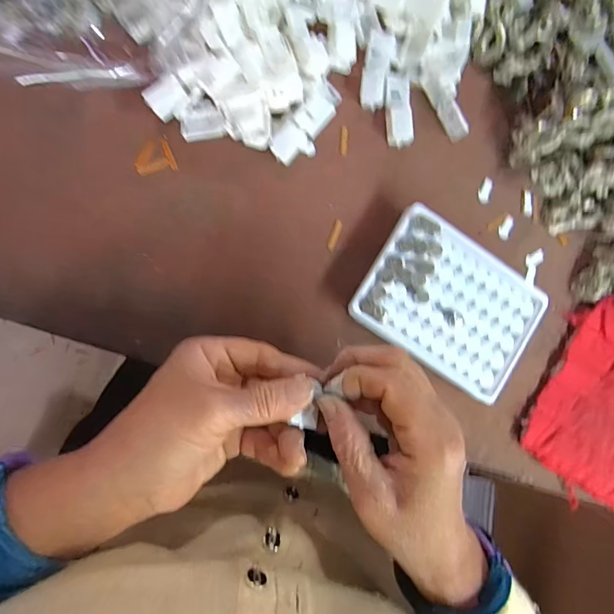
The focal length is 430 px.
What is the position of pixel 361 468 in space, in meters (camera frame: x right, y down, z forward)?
(0.029, 0.085, 0.233)

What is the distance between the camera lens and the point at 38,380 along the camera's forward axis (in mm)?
972

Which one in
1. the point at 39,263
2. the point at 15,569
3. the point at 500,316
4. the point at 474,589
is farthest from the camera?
the point at 500,316

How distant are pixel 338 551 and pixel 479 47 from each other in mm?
412

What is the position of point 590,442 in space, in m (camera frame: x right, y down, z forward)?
(0.233, 0.111, 0.360)

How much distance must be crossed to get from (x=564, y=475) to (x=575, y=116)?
288mm

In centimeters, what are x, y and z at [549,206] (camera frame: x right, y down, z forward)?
(20.5, -8.6, 36.0)

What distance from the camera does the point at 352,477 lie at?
234mm

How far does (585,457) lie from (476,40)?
1.160ft

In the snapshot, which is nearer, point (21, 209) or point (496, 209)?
point (21, 209)

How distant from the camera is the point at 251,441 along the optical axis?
0.270 metres

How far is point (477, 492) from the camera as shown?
3.075ft

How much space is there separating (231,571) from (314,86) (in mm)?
315

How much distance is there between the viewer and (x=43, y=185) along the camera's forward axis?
300 millimetres

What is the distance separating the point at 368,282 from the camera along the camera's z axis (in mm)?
310

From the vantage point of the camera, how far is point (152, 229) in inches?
12.06

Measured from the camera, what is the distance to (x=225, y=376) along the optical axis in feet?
0.863

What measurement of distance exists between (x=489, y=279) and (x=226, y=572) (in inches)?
10.26

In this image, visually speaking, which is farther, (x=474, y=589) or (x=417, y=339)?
(x=417, y=339)

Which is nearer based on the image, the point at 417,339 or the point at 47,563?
the point at 47,563

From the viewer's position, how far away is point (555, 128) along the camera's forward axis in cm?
33.1

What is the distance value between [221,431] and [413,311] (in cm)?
16.4

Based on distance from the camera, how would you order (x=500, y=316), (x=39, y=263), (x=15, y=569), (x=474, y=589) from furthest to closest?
(x=500, y=316) > (x=39, y=263) > (x=474, y=589) > (x=15, y=569)
